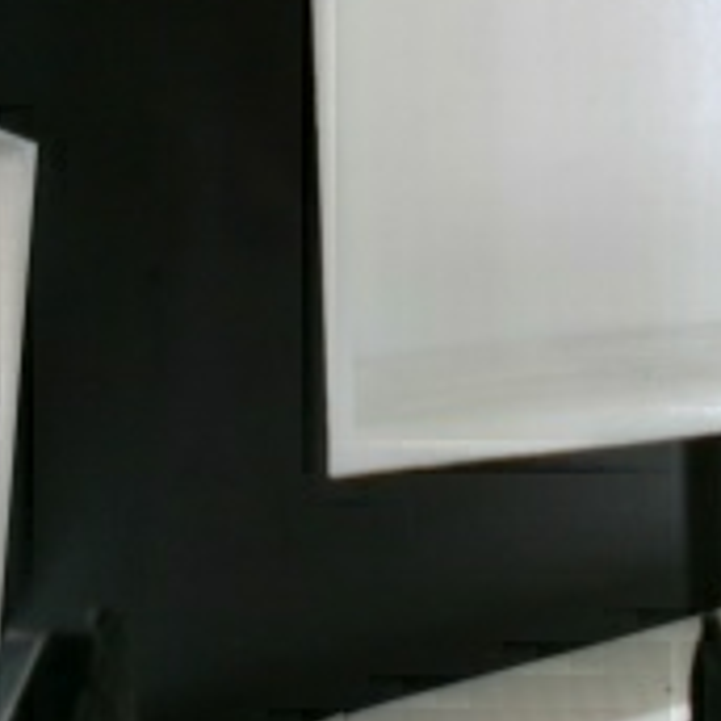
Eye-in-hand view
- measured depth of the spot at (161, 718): 24.5 centimetres
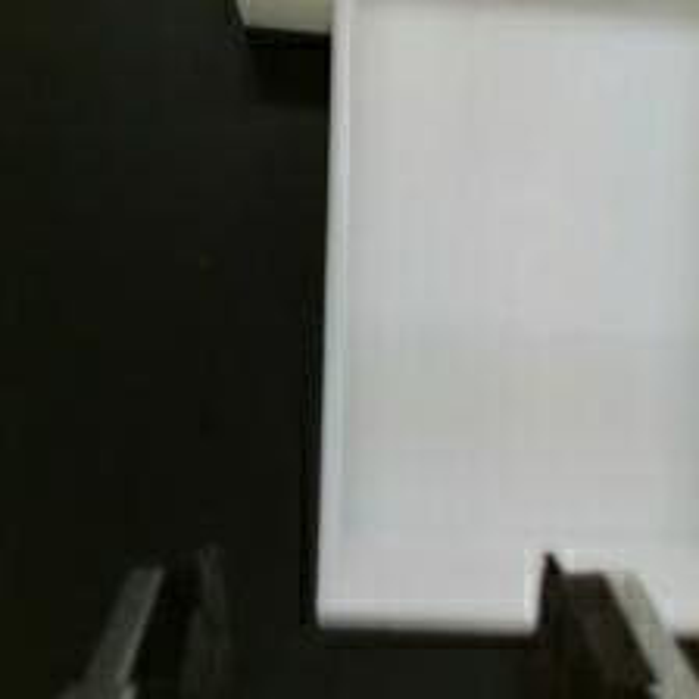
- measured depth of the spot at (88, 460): 21.5 centimetres
